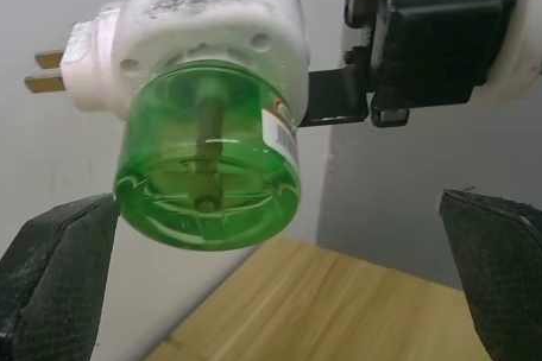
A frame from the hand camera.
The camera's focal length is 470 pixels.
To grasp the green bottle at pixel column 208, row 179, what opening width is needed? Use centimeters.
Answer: Somewhere near 3.8cm.
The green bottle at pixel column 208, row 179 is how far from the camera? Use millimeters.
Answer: Around 100mm.
